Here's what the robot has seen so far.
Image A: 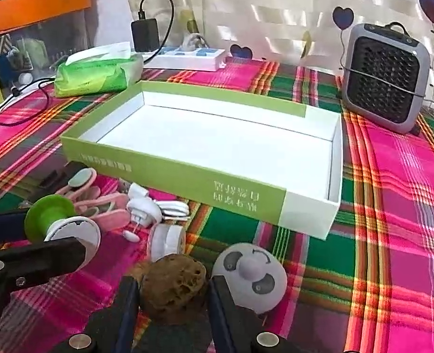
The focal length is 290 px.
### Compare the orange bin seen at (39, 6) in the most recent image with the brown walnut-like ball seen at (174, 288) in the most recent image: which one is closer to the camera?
the brown walnut-like ball

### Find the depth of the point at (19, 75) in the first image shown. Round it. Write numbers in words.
fifty-three centimetres

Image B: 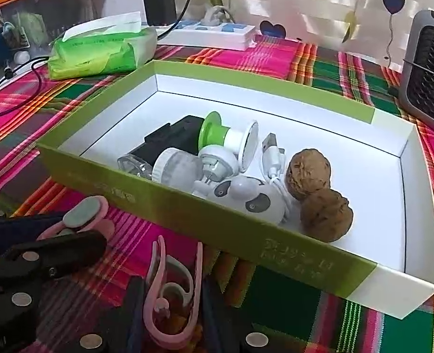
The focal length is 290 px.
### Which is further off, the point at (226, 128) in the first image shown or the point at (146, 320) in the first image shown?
the point at (226, 128) in the first image shown

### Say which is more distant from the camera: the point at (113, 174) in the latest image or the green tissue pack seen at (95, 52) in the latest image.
the green tissue pack seen at (95, 52) in the latest image

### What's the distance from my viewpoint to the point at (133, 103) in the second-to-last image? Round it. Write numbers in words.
thirty-four centimetres

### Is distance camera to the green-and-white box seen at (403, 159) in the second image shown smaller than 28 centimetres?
yes

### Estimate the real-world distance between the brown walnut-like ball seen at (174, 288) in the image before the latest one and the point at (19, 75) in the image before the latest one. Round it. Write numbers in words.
sixty-seven centimetres

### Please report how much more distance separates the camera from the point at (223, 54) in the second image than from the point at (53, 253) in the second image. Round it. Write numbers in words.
twenty-seven centimetres

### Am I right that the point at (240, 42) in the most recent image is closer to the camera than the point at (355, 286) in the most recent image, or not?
no

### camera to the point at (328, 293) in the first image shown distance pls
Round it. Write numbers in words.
sixteen centimetres

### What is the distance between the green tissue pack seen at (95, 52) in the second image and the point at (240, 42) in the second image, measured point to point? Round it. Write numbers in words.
twenty centimetres

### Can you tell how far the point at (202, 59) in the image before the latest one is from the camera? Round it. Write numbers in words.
forty-eight centimetres

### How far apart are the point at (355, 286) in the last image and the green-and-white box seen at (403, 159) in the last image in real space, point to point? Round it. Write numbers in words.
fourteen centimetres

